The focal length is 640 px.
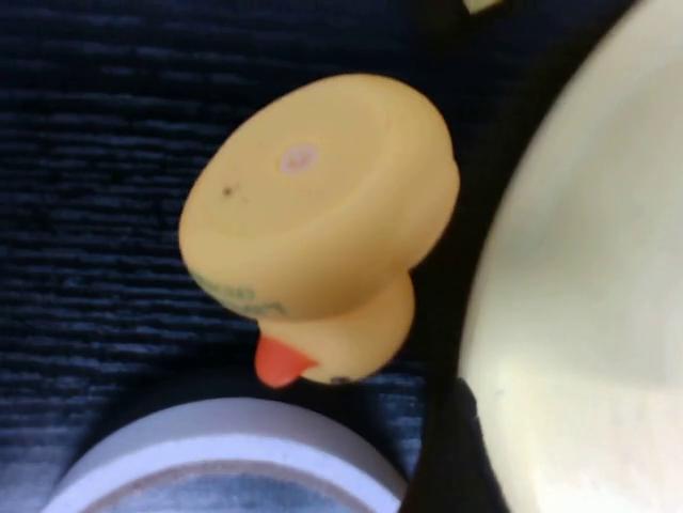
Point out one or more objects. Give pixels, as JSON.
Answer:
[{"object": "yellow rubber duck", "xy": [321, 213]}]

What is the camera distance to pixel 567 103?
12.9cm

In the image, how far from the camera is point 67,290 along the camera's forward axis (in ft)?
0.424

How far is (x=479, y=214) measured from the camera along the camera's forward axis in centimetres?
13.2

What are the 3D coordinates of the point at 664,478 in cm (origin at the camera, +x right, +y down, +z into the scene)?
(7.2, 4.7, 14.3)

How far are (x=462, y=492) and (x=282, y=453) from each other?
5.8 centimetres

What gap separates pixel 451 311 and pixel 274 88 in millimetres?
58

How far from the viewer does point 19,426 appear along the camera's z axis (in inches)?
5.25

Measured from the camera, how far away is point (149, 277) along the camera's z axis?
0.130 metres

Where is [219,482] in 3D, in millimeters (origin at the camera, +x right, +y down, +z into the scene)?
(-25, 45, 135)

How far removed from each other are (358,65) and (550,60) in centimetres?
3.8

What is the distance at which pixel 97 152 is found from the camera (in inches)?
4.91

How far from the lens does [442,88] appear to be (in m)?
0.127

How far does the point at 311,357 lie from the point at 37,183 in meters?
0.062

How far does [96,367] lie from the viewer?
13.2 cm
